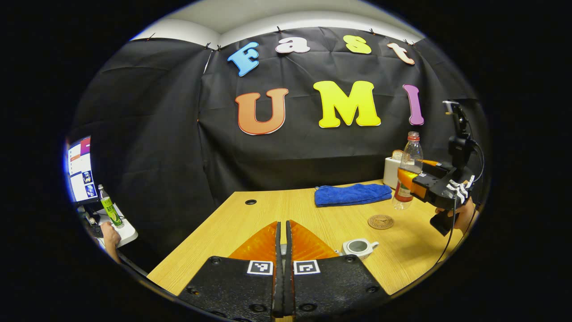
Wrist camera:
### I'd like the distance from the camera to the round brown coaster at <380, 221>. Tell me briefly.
13.1 inches or so.

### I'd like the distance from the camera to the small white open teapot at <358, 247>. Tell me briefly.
7.6 inches or so.

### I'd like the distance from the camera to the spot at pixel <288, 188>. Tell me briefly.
29.3 inches or so.

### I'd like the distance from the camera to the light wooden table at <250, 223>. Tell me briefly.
16.5 inches or so.

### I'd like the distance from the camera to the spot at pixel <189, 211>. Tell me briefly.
23.9 inches or so.

